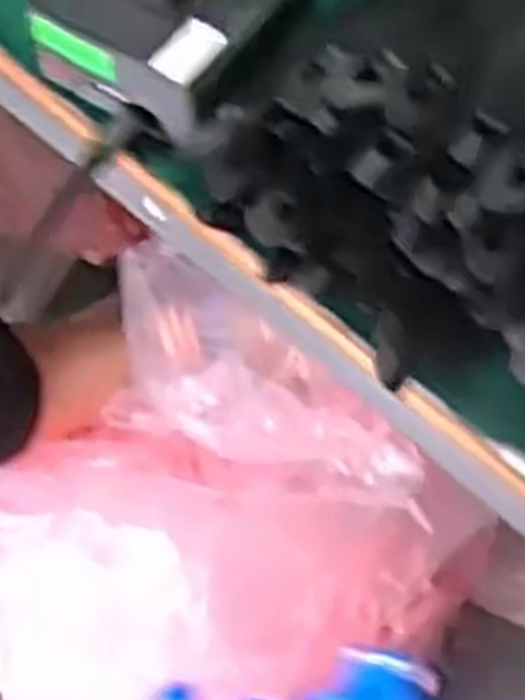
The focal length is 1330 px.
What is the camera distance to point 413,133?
1.216ft

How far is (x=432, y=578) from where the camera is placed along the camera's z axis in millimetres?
850

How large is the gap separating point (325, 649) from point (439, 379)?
0.469 m

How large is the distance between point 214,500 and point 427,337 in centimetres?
41.3

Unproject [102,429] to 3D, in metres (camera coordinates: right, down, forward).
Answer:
(-0.107, 0.054, 0.899)

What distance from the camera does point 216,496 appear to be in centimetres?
80.7

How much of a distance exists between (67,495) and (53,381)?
0.367ft

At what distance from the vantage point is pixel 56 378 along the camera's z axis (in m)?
0.877

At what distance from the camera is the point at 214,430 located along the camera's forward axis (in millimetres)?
772

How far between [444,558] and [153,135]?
1.530ft

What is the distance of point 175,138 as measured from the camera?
0.449m

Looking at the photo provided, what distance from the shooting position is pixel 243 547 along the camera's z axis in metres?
0.816

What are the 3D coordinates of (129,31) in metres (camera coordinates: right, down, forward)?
(-0.044, -0.105, 0.452)

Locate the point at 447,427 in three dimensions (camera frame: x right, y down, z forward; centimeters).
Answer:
(5.6, 2.4, 40.3)

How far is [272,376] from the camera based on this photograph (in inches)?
32.86

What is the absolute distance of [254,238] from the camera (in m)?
0.425

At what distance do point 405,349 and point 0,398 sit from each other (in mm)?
490
